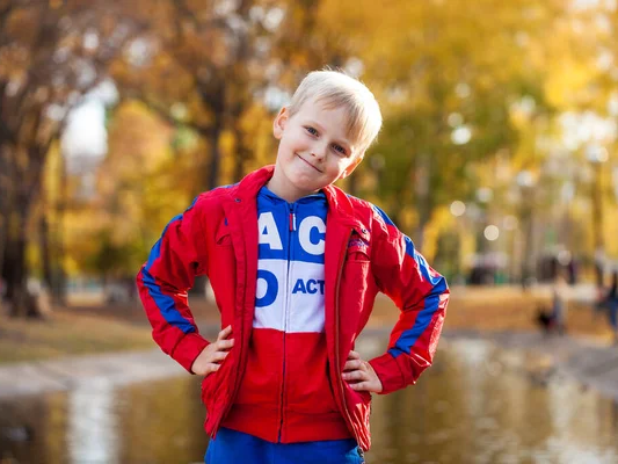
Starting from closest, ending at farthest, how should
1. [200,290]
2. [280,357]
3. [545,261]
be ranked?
[280,357] → [200,290] → [545,261]

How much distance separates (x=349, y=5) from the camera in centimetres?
4047

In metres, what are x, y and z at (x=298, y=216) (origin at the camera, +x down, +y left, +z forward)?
(-0.05, 0.03, 3.92)

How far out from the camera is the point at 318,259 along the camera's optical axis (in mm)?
3883

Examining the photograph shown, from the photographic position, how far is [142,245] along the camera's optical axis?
219ft

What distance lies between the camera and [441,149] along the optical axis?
4661 cm

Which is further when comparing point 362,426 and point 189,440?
point 189,440

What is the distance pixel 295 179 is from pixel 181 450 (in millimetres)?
8340

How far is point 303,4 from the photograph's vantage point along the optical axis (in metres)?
42.2

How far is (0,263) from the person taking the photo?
44.1m

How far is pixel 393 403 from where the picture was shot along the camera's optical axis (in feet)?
56.6

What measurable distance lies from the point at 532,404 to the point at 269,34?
26061 mm

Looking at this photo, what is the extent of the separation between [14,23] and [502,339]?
574 inches

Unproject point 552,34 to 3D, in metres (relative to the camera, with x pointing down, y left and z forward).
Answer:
(-6.57, -8.09, 43.97)

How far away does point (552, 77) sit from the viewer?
36339 millimetres

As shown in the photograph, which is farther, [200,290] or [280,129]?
[200,290]

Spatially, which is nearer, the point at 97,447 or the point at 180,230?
the point at 180,230

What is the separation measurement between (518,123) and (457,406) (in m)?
33.1

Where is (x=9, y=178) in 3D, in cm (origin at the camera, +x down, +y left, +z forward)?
(-104, 579, 2556)

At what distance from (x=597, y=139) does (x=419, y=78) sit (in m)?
7.23

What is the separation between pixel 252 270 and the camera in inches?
151

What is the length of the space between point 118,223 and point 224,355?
194 feet

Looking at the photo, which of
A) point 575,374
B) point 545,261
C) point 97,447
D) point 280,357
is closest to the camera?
point 280,357
